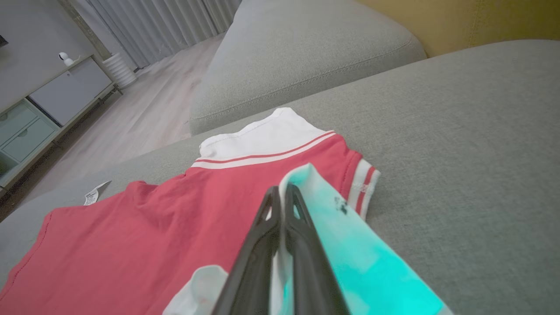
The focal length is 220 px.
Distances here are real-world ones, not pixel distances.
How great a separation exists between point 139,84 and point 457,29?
10.341 feet

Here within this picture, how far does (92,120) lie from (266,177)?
293.0 centimetres

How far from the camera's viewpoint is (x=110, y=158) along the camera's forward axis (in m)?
1.36

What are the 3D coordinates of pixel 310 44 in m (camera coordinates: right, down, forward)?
(0.067, -0.289, 0.474)

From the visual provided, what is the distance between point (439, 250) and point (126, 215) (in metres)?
0.28

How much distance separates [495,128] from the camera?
165 millimetres

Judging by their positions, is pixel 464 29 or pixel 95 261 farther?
pixel 464 29

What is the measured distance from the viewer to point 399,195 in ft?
0.50

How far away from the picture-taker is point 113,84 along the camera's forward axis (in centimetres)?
243.0

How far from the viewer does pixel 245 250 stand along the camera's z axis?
0.07 meters

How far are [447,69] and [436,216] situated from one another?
0.692 feet

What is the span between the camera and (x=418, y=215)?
13.8 centimetres

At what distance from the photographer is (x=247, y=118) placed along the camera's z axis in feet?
1.08

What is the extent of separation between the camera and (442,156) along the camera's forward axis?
16.2 centimetres

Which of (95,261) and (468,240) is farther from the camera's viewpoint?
(95,261)

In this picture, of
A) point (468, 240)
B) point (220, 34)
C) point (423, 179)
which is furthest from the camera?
point (220, 34)

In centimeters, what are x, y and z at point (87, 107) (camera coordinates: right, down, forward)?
(-190.6, -66.4, 205.7)

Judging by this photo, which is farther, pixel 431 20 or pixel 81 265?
pixel 431 20

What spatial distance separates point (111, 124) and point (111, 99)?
3.509 feet

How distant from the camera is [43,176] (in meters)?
1.61

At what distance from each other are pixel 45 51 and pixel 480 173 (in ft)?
11.20

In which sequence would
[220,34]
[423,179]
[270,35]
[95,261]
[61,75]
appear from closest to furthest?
[423,179] → [95,261] → [270,35] → [61,75] → [220,34]

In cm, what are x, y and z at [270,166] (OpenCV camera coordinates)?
(-1.0, -0.8, 20.2)
